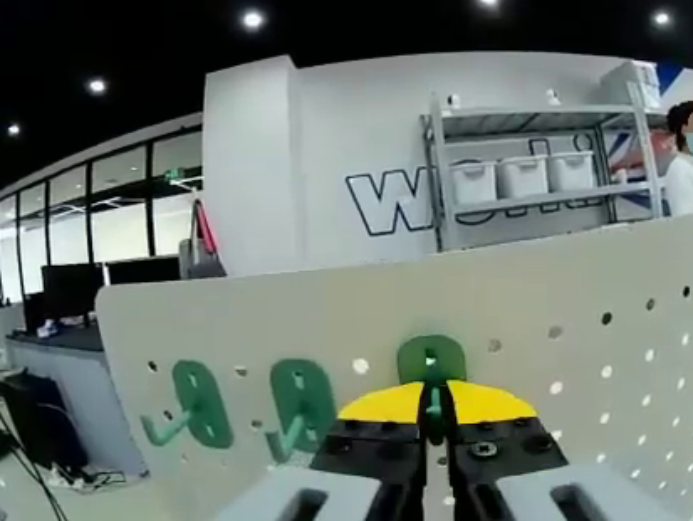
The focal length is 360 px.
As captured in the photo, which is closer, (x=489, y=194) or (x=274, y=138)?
(x=489, y=194)

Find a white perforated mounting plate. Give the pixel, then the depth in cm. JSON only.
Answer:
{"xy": [672, 343], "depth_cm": 11.3}

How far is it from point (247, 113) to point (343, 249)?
121.5 centimetres

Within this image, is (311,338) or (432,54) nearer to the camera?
(311,338)

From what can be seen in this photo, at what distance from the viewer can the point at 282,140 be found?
233.2 cm

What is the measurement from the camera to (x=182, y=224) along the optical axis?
10.736 feet

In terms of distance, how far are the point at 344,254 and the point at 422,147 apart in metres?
0.967

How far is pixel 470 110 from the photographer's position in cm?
184.7

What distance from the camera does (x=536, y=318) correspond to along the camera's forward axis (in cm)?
12.2

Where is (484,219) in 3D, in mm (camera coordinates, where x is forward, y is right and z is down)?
(2404, 986, -289)

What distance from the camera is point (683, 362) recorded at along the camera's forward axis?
4.41 inches

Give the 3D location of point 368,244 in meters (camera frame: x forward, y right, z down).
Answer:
(2.546, 0.156, -0.114)

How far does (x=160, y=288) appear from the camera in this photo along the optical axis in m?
0.144

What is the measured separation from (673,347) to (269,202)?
239.9 cm

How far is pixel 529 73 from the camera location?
2.313 metres

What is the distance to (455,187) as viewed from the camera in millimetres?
1917

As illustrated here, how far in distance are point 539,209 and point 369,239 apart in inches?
50.82

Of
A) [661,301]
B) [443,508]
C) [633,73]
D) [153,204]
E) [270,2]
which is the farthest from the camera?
[153,204]
